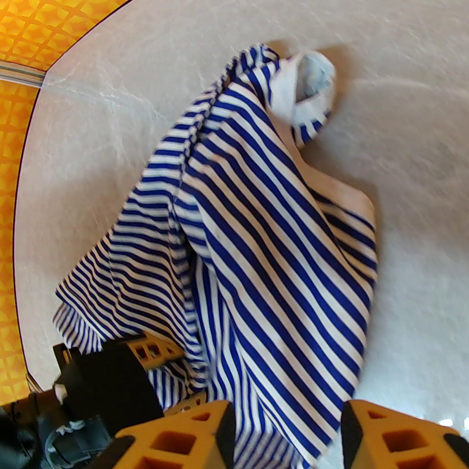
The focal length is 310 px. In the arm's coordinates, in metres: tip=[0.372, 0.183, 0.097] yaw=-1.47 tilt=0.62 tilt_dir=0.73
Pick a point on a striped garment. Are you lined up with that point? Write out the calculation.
Striped garment: pixel (235, 253)
Spot straight below the gripper: (333, 347)
Error right in the image ≈ -0.045 m
Error up in the image ≈ 0.049 m
Image right, in the arm's axes = (cos(yaw), sin(yaw)) = (cos(-1.47), sin(-1.47)) = (0.101, -0.995)
Image up, in the arm's axes = (-sin(yaw), cos(yaw)) = (0.995, 0.101)
Move = error right × image right + error up × image up = -0.045 × (0.101, -0.995) + 0.049 × (0.995, 0.101) = (0.044, 0.050) m
Goal = tip + move = (0.372, 0.183) + (0.044, 0.050) = (0.416, 0.233) m
Length of the move = √(0.044² + 0.050²) = 0.067 m
Lined up (within 0.02 m)? 0.067 ≥ 0.02, so no
